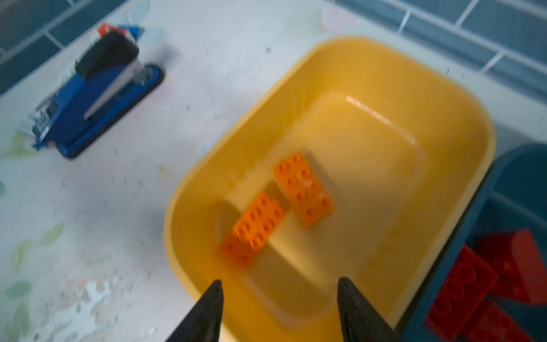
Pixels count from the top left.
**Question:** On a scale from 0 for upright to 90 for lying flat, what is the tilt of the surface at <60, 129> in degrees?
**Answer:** 1 deg

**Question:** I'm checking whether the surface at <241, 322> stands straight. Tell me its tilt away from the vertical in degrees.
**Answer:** 4 deg

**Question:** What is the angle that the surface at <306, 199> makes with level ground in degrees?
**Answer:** 5 deg

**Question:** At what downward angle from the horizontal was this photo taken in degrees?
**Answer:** 68 deg

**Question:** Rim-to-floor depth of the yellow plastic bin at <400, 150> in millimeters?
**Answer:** 67 mm

